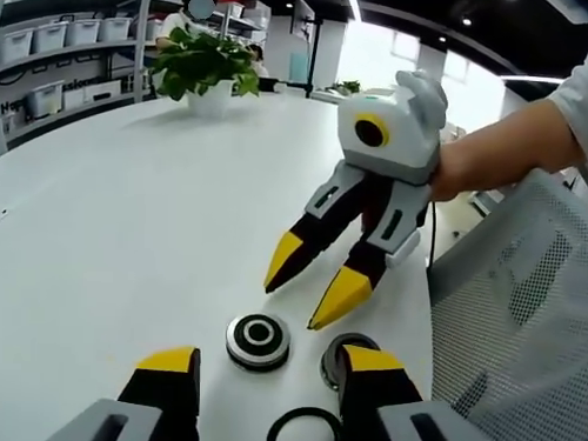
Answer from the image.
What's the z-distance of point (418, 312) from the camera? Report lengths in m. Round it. Roughly 0.21 m.
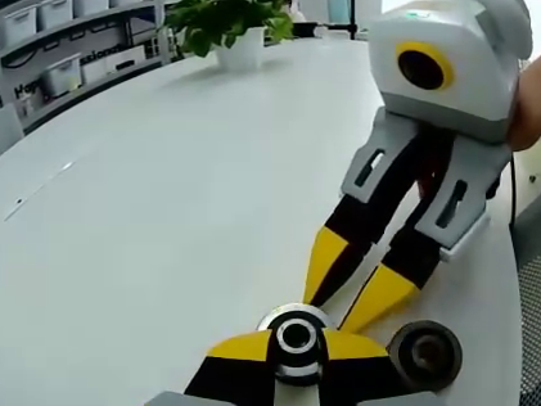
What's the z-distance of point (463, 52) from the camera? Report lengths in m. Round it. Roughly 0.07 m.
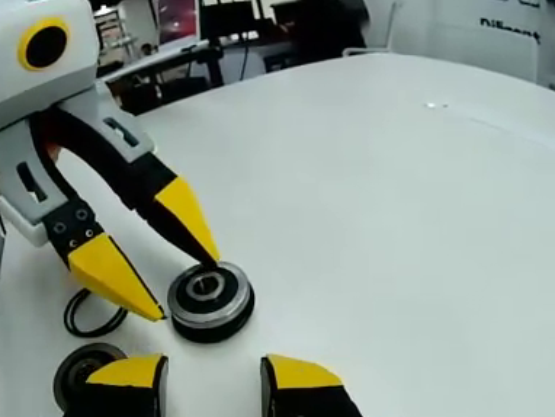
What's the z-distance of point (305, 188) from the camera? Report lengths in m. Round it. Roughly 0.25 m.
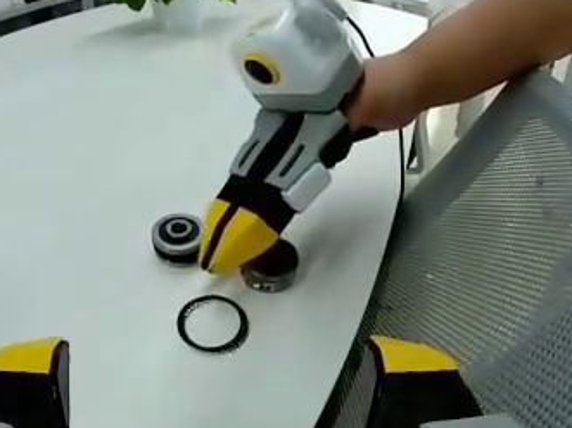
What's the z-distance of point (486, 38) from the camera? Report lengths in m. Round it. Roughly 0.23 m.
